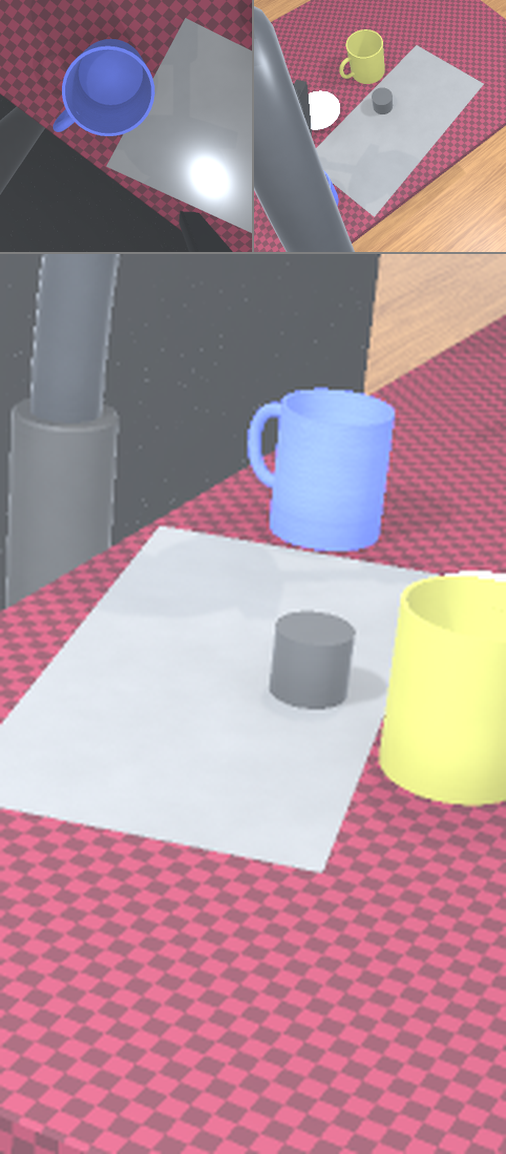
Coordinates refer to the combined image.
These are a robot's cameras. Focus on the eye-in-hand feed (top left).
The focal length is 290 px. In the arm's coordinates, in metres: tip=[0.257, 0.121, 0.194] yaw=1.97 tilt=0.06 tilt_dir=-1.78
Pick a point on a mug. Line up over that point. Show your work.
Mug: pixel (107, 90)
Going straight down, the gripper lands at: (105, 89)
Gap right in the picture ≈ 0.003 m
Gap up in the picture ≈ 0.000 m
Picture right, in the arm's axes = (cos(yaw), sin(yaw)) = (cos(1.97), sin(1.97)) = (-0.389, 0.921)
Picture up, in the arm's axes = (-sin(yaw), cos(yaw)) = (-0.921, -0.389)
Move = gap right × picture right + gap up × picture up = 0.003 × (-0.389, 0.921) + 0.000 × (-0.921, -0.389) = (-0.001, 0.003) m
Goal = tip + move = (0.257, 0.121) + (-0.001, 0.003) = (0.256, 0.124) m
Length of the move = √((-0.001)² + 0.003²) = 0.003 m
Lined up before moving (within 0.02 m)? 0.003 < 0.02, so yes
